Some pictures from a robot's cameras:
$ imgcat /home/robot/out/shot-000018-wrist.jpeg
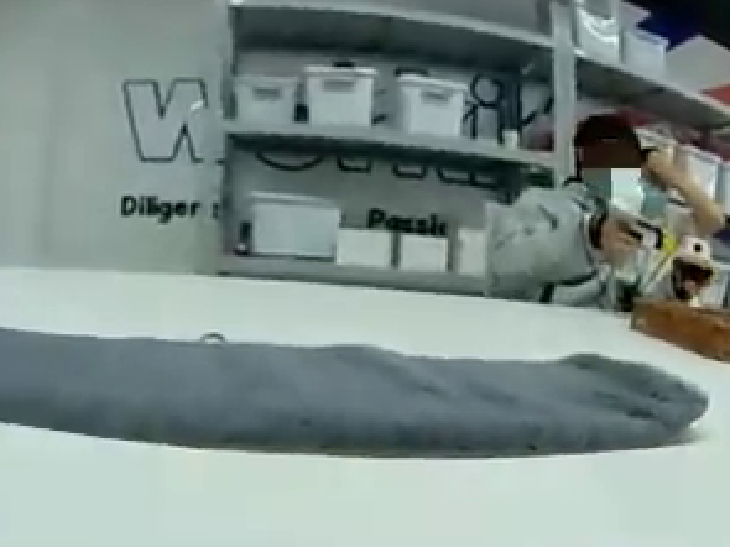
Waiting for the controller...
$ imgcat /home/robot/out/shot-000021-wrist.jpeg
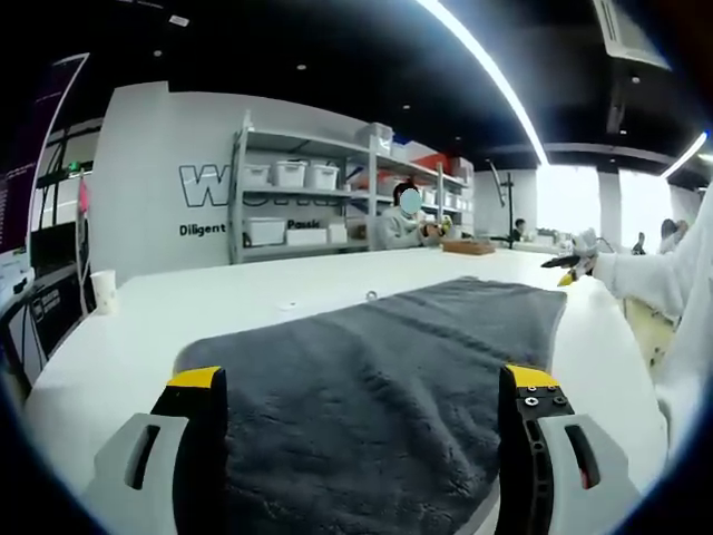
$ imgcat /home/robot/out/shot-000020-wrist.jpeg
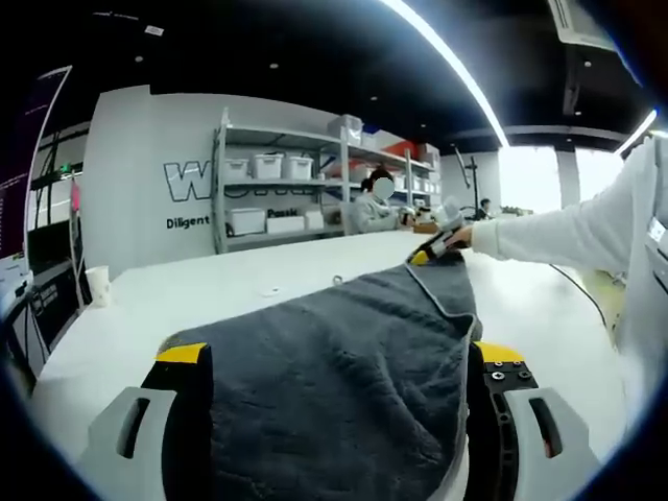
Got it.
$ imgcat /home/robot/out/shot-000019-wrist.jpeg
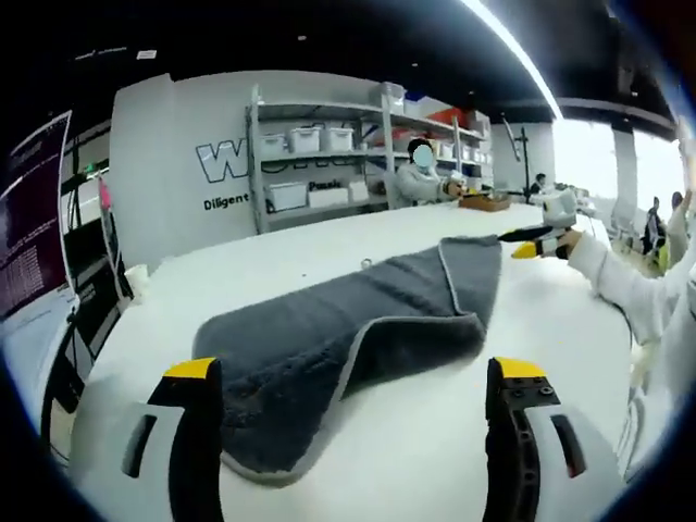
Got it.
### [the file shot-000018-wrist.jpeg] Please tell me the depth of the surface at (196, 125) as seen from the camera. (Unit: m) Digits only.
2.56

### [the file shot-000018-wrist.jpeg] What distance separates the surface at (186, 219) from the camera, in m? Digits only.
2.59

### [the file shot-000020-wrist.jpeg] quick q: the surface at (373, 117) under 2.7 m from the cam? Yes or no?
no

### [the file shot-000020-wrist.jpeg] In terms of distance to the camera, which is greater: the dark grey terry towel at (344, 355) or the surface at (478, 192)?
surface at (478, 192)

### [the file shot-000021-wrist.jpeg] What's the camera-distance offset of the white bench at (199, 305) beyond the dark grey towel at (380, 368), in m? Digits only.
0.16

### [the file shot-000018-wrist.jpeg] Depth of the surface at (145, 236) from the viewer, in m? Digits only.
2.56

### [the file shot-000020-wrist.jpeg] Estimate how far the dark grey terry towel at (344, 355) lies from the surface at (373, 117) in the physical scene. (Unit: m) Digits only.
4.20

